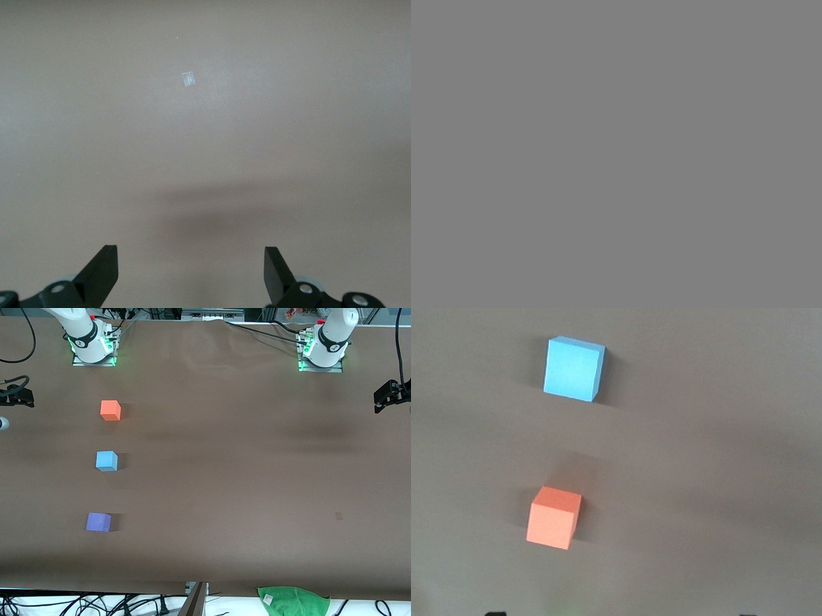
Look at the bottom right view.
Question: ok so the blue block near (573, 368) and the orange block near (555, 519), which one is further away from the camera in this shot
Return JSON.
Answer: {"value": "orange block"}

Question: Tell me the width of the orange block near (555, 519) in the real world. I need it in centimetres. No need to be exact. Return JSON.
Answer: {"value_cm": 7}

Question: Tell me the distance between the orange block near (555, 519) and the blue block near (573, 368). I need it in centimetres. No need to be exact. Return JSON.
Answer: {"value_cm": 21}

